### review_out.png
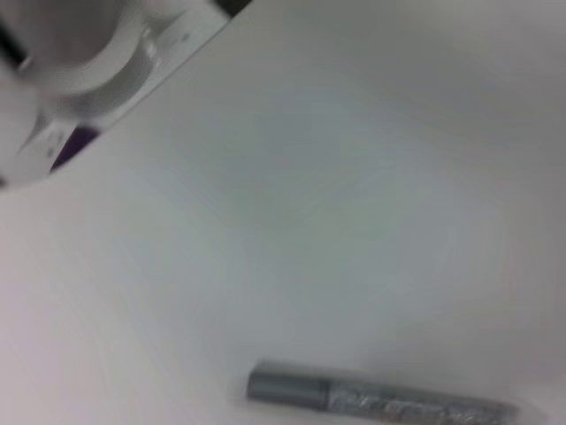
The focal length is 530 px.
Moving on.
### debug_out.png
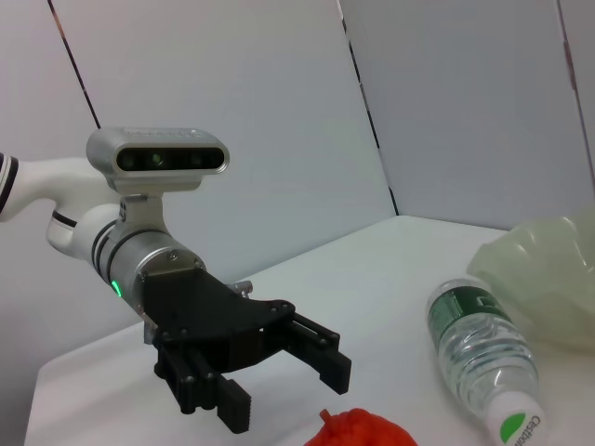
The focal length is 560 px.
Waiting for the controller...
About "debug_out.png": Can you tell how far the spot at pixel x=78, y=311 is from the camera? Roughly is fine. 78 centimeters
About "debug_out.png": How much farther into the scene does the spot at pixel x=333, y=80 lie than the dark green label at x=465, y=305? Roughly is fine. 47 centimeters
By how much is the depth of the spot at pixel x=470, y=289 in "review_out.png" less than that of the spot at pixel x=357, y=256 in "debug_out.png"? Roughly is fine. 55 centimeters
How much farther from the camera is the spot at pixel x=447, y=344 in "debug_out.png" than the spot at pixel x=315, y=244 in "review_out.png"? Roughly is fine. 15 centimeters
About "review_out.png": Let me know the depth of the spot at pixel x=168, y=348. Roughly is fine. 23 centimeters
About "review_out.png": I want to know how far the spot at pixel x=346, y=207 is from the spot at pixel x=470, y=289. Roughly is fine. 7 centimeters
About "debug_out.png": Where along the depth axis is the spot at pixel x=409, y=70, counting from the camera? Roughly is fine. 77 centimeters
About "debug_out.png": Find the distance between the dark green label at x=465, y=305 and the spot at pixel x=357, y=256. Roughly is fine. 39 centimeters
